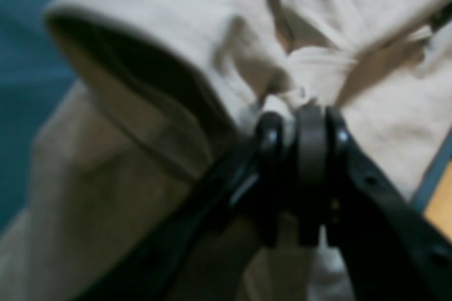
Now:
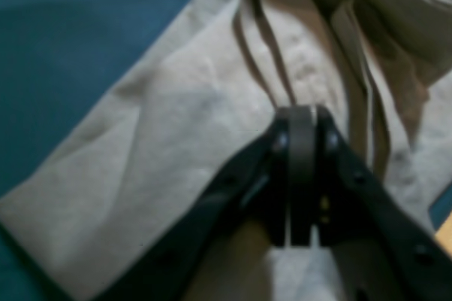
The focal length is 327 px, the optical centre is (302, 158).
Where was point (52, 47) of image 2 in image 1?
[5, 140]
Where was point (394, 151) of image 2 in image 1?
hidden
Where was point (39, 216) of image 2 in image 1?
out of view
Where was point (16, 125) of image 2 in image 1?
out of view
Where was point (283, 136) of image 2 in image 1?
on the gripper
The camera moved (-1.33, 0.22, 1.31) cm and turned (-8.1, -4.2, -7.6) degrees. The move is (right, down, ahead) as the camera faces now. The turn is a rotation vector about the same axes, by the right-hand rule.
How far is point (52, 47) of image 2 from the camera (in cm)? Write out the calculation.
Match in image 1: (5, 140)
Lens distortion: small
With the camera's turn undone = (5, 140) rotated by (8.1, 4.2, 7.6) degrees = (47, 59)
Disparity in y = 59 - 47 = 12 px
Pixels from centre = 59 - 158 = -99 px
Depth = (focal length * move down - pixels from centre * move ahead) / disparity = (327 * 0.22 - (-99) * 1.31) / 12 = (71.94 - (-129.69)) / 12 = 201.63 / 12 = 16.8 cm
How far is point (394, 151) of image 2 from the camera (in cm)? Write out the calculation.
Match in image 1: hidden, so can't triangulate
Estimated depth ~ 17.2 cm
